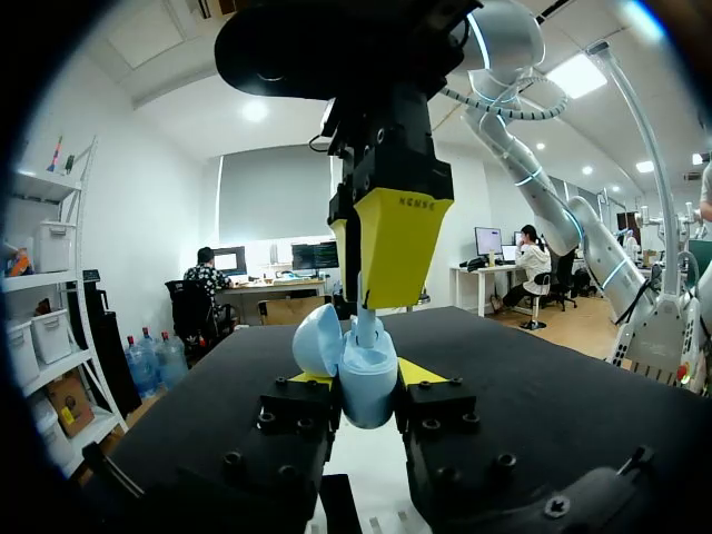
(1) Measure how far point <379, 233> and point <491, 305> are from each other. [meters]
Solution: 3.52 m
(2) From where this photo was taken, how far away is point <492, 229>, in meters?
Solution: 2.74 m
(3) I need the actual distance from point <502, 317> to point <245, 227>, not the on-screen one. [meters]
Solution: 3.58 m
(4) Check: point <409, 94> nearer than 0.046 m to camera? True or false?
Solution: False
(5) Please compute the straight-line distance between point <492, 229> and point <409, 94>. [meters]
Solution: 3.17 m
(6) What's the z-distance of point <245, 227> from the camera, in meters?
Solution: 2.63 m
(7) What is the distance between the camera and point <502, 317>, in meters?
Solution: 2.78 m
